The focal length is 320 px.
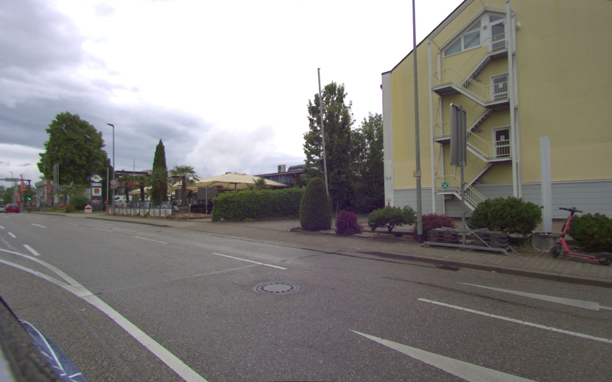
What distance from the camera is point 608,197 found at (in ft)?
53.1

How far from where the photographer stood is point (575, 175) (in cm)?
1703

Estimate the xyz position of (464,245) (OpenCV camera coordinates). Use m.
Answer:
(4.77, 1.57, 9.30)

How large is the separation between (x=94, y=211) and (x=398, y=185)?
38249 mm

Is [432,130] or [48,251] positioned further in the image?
[432,130]

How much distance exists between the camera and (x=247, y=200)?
20478 millimetres

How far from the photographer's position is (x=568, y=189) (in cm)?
1721

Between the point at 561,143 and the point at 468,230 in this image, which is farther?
the point at 561,143

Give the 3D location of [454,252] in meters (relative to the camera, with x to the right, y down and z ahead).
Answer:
(4.31, 1.72, 8.96)

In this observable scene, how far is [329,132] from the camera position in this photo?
26.9 m

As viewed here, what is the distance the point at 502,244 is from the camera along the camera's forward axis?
8.27 meters

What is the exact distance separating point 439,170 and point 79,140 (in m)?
64.8

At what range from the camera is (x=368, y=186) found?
32.6 meters

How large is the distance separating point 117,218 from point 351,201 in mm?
21664

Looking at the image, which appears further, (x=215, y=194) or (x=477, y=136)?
(x=215, y=194)

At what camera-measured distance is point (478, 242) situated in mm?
8599

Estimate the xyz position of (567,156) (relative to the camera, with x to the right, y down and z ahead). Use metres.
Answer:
(14.47, -1.77, 17.26)

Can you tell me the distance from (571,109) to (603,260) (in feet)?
47.1

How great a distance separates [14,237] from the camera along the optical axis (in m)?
13.6

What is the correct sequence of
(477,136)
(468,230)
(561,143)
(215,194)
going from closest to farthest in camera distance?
(468,230) → (561,143) → (477,136) → (215,194)

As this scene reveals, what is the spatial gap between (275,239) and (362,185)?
26.1 m

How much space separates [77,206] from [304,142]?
1303 inches

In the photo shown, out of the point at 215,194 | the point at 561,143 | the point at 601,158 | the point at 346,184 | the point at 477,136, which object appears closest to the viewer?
the point at 601,158
